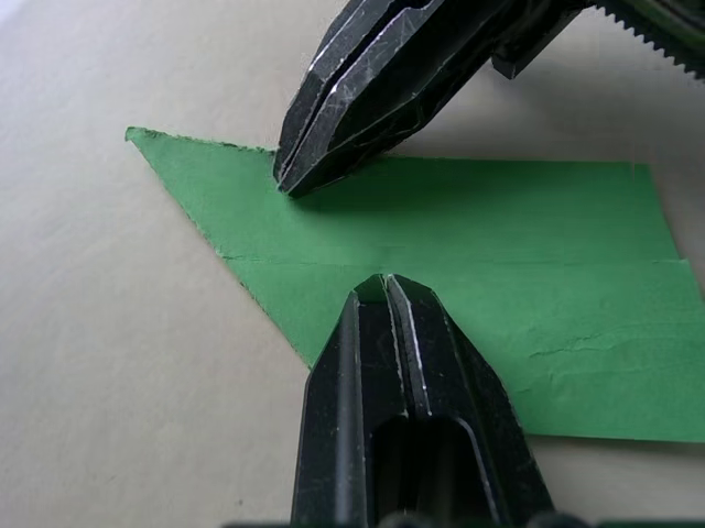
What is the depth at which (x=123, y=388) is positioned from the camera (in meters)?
0.09

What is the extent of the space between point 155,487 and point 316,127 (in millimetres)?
83

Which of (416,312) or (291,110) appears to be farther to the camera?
(291,110)

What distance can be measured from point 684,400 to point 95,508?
0.12 m

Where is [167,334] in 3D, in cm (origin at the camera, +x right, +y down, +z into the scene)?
(-4.2, 1.7, 9.9)

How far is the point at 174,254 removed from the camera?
0.354 feet

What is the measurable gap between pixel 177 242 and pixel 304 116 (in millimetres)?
45

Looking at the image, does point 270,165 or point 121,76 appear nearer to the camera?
point 270,165

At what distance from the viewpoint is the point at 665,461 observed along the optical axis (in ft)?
0.29

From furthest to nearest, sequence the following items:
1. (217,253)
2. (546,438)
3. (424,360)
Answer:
1. (217,253)
2. (546,438)
3. (424,360)

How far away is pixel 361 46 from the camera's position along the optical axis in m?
0.09

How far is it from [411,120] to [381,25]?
2.3 cm

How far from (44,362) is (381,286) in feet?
0.25

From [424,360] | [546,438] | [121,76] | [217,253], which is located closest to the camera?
[424,360]

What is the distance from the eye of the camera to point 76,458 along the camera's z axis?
86 millimetres

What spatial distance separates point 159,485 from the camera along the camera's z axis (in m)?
0.08

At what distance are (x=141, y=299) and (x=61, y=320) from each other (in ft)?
0.06

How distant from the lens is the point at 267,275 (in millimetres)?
105

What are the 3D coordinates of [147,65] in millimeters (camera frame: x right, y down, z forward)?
(-71, -68, 147)

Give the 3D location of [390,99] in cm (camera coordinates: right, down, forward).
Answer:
(0.8, -3.7, 9.8)

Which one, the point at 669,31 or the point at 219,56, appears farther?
the point at 219,56

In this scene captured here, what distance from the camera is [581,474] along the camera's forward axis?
87mm

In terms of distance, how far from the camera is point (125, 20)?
163 millimetres
